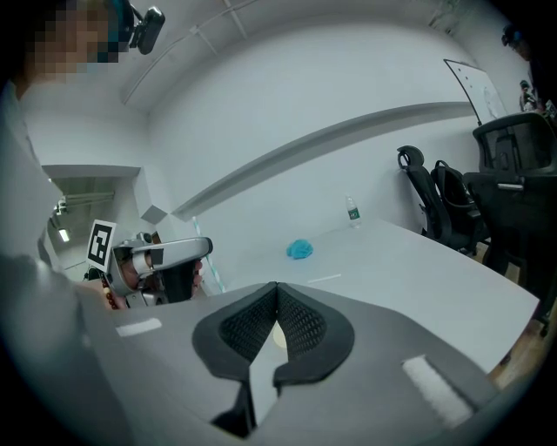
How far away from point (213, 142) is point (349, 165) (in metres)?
1.192

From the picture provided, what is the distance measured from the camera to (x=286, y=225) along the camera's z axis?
1136 millimetres

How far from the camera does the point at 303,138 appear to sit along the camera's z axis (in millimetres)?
890

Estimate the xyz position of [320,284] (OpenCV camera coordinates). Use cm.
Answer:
(15.4, 23.4, 44.3)

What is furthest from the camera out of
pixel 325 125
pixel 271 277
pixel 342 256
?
pixel 325 125

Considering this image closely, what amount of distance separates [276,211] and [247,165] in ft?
1.486

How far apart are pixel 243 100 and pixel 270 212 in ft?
3.396

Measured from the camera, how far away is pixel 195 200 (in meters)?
1.259

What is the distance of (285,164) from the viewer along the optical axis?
106.2 centimetres

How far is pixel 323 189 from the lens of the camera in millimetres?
1034

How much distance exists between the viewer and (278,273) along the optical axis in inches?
25.83

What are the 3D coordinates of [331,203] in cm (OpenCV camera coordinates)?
(43.2, -14.2, 103.9)

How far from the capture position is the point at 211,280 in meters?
1.365

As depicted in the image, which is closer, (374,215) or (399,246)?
(399,246)

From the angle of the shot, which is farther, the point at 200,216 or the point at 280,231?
the point at 200,216

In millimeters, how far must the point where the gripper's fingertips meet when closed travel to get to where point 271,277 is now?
588

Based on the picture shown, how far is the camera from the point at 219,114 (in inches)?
37.55

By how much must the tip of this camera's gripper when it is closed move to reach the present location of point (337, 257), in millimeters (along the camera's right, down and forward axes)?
(278, 118, 463)

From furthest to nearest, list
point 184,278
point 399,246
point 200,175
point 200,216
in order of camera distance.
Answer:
1. point 200,216
2. point 200,175
3. point 399,246
4. point 184,278

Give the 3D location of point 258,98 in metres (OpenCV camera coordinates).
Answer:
(-0.175, -1.031, 0.874)

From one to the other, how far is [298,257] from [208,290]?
1227 mm

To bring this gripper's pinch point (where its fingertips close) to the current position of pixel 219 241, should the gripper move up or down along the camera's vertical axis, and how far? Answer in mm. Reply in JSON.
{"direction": "down", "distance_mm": 169}

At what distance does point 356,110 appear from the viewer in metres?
0.747

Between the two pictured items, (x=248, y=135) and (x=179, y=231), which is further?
(x=179, y=231)

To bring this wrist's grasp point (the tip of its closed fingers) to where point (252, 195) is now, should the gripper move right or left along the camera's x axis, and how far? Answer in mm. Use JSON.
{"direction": "left", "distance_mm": 225}

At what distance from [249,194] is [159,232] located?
4.282 ft

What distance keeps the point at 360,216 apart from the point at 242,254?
45.41 inches
